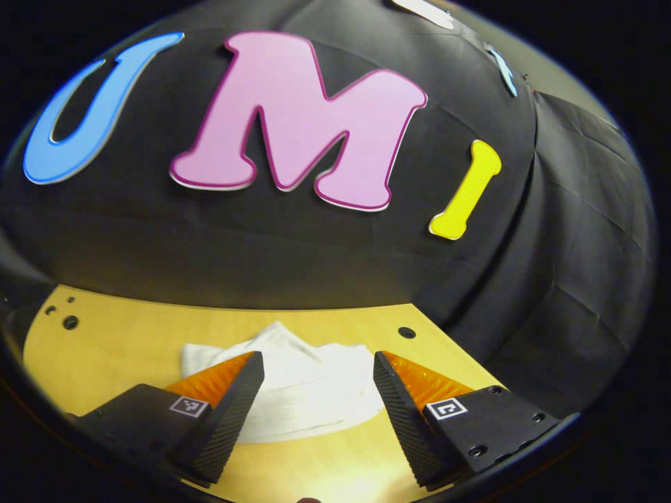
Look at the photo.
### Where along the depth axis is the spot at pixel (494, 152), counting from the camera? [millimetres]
434 millimetres.

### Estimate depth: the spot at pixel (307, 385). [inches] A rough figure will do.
13 inches.

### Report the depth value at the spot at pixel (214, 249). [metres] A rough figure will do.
0.34 metres.

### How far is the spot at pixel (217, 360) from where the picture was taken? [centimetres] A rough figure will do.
31 centimetres.

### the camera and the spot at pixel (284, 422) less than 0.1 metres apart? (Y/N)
N.

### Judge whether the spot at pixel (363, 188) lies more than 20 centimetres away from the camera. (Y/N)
Y.

